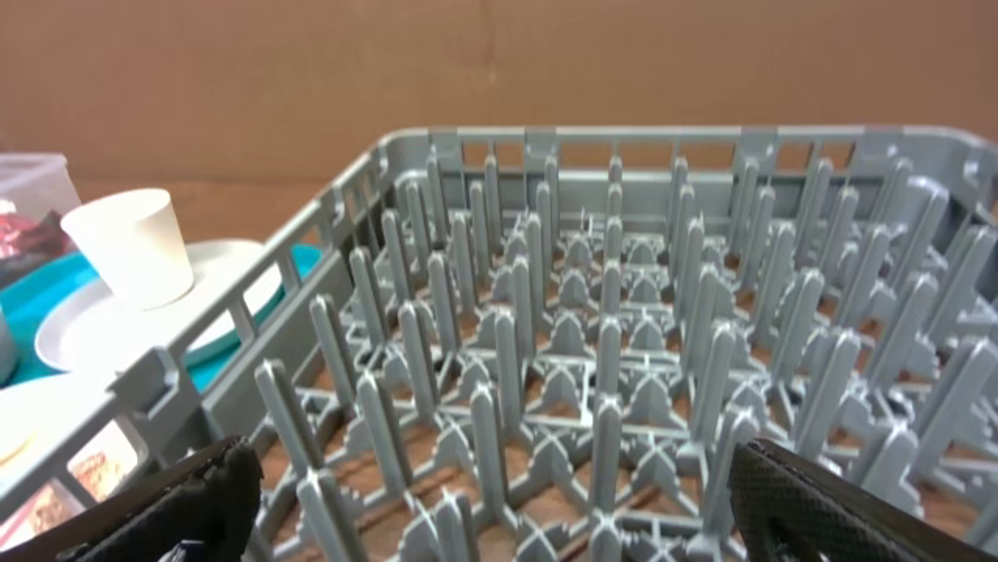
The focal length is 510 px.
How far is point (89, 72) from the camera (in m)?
0.68
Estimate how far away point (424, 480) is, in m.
0.28
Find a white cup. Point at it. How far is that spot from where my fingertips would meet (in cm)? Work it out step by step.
Where the fingertips would meet: at (493, 464), depth ≈ 9.5 cm
White cup: at (122, 228), depth ≈ 39.1 cm
Ahead = object depth - fingertip depth = 39.1 - 9.5 = 29.6 cm
Right of the fingertips ≈ -29.0 cm
Down from the fingertips ≈ -7.3 cm
Straight-line distance = sqrt(ahead^2 + right^2 + down^2) = sqrt(29.6^2 + (-29.0)^2 + (-7.3)^2) = 42.1 cm
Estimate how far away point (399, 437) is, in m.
0.25
